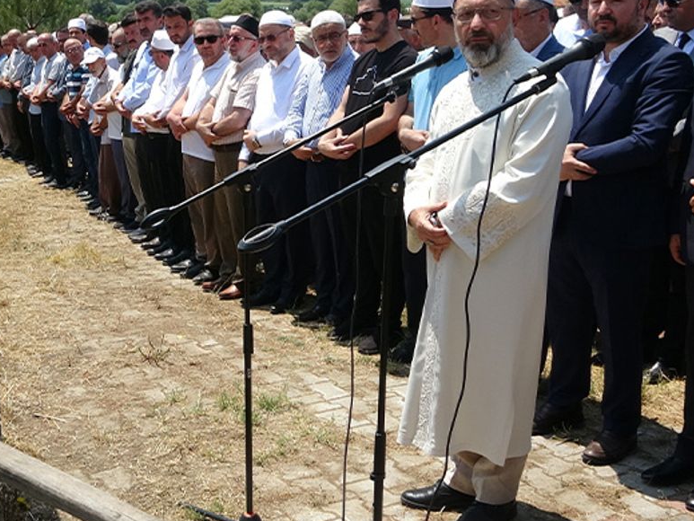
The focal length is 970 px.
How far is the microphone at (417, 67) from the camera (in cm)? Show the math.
Edge pixels: (370, 92), (453, 48)
Actual span across the view ≈ 31.6 cm
Span in the image = √((453 - 370)² + (92 - 48)²) = 94 px
Depth = focal length × actual span / span in the image = 970 × 31.6 / 94 = 326.1 cm
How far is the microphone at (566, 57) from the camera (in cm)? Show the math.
Edge pixels: (515, 84), (599, 34)
Actual span across the view ≈ 27.4 cm
Span in the image = √((599 - 515)² + (84 - 34)²) = 98 px
Depth = focal length × actual span / span in the image = 970 × 27.4 / 98 = 271.2 cm
